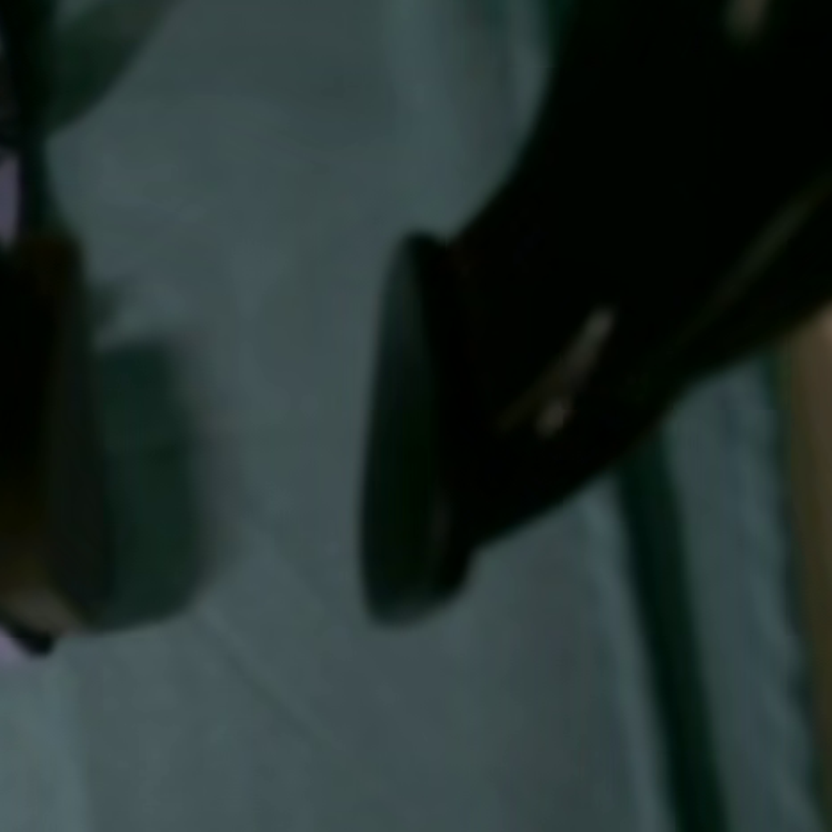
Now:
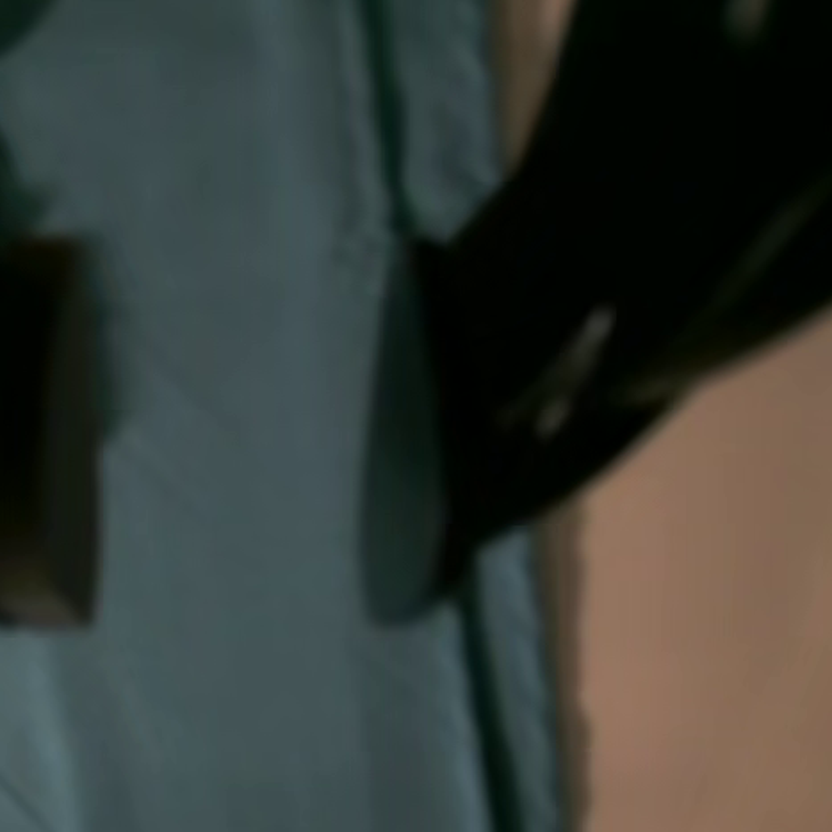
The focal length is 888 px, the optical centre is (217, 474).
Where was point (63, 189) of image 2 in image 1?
[137, 278]
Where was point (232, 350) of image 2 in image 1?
[348, 481]
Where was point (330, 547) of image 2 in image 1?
[497, 783]
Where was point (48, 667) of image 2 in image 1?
out of view
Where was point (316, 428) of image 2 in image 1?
[471, 599]
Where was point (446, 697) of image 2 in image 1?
out of view
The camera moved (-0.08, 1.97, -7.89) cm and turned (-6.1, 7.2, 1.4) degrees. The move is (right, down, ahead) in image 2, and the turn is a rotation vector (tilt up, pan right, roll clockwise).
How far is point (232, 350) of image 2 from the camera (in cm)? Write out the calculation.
In image 1: (348, 481)
Lens distortion: small
Without the rotation = (348, 481) rotated by (6.1, -7.2, -1.4) degrees = (235, 385)
Disparity in y = 385 - 350 = 35 px
Pixels from centre = 385 - 474 = -89 px
Depth = (focal length * move down - pixels from centre * move ahead) / disparity = (888 * 1.97 - (-89) * (-7.89)) / 35 = (1749.36 - 702.21) / 35 = 1047.15 / 35 = 29.9 cm
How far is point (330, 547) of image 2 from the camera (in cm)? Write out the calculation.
In image 1: (497, 783)
Lens distortion: too large to triangulate
Depth: about 28.9 cm
